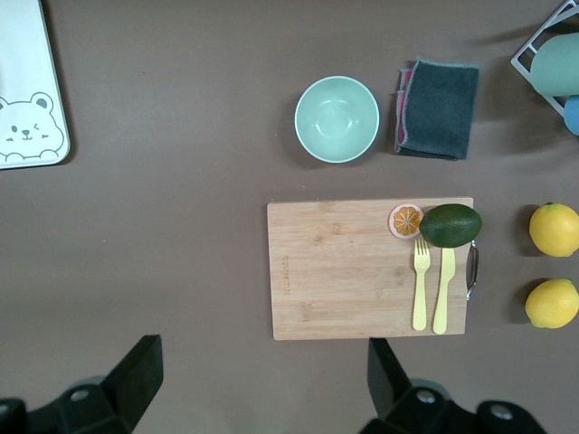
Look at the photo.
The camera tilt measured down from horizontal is 80°.
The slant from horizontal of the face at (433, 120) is 12°.
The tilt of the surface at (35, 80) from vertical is 89°.
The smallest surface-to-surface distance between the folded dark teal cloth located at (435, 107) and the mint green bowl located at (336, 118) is 3.5 cm.
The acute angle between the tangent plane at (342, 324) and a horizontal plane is 1°.
